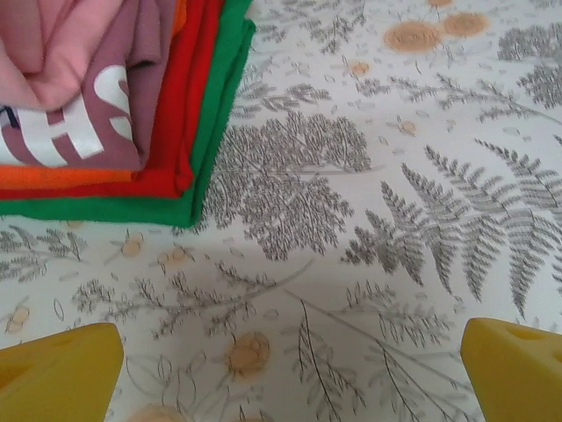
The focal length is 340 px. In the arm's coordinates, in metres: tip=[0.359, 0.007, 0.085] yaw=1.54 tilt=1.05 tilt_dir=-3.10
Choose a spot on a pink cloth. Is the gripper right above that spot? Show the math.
Pink cloth: pixel (44, 70)
Going straight down, the gripper lands at: (309, 375)
Error right in the picture ~ -0.096 m
Error up in the picture ~ 0.101 m
Picture right, in the arm's axes = (cos(yaw), sin(yaw)) = (cos(1.54), sin(1.54)) = (0.031, 1.000)
Picture up, in the arm's axes = (-sin(yaw), cos(yaw)) = (-1.000, 0.031)
Move = error right * picture right + error up * picture up = -0.096 * (0.031, 1.000) + 0.101 * (-1.000, 0.031) = (-0.104, -0.093) m
Goal = tip + move = (0.359, 0.007) + (-0.104, -0.093) = (0.255, -0.086) m
Length of the move = sqrt((-0.104)**2 + (-0.093)**2) = 0.140 m
Lined up (within 0.02 m)? 0.140 >= 0.02, so no
